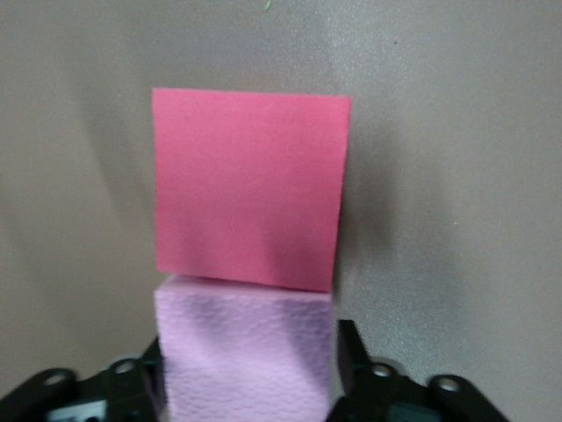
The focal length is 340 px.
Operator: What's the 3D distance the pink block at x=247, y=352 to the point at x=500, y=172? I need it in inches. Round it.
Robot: 5 inches
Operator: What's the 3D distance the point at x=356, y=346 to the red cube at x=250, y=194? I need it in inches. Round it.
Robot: 3 inches
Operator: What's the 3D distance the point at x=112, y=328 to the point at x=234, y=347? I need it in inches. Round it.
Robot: 5 inches
